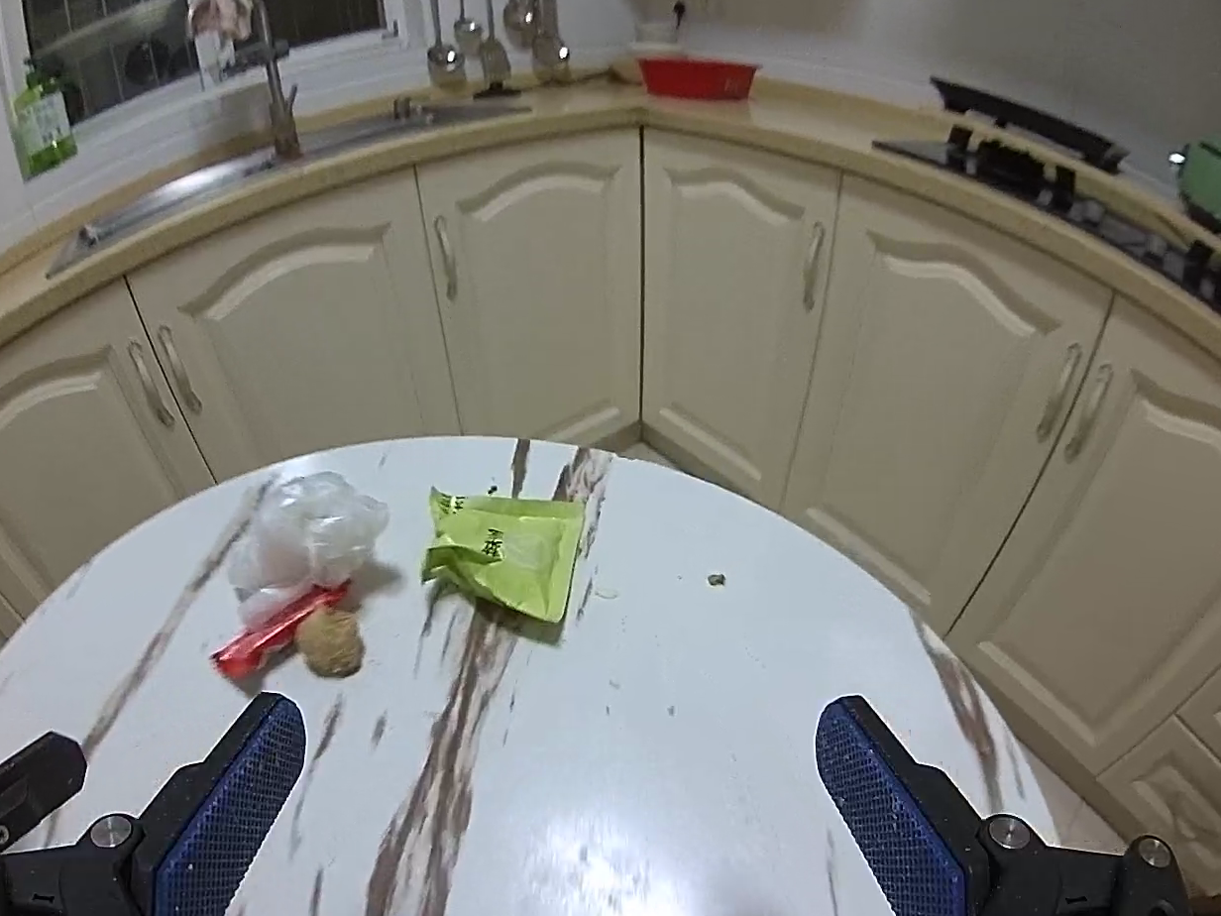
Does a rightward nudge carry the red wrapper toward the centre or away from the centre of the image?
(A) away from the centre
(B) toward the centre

B

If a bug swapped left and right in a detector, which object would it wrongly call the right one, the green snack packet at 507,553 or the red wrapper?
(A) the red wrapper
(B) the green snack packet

A

